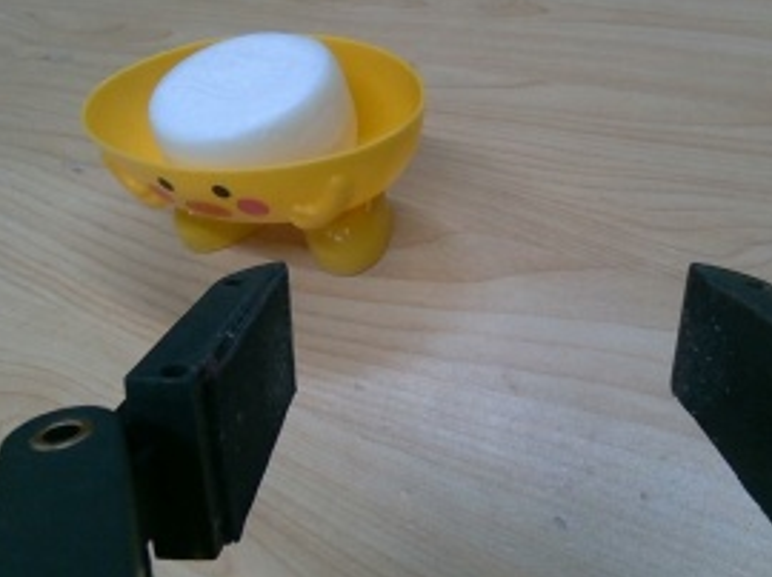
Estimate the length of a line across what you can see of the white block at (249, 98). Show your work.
Physical size: about 6.2 cm
Edges: (152, 98), (347, 98)
Size in pixels = 347 - 152 = 195 px
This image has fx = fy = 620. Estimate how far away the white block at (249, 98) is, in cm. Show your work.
Distance = focal length * physical size / size in pixels = 620 * 6.2 / 195 = 19.7 cm
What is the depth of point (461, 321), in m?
0.203
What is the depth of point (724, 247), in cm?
20.6
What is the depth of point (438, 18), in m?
0.332
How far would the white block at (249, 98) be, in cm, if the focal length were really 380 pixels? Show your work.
Distance = focal length * physical size / size in pixels = 380 * 6.2 / 195 = 12.1 cm
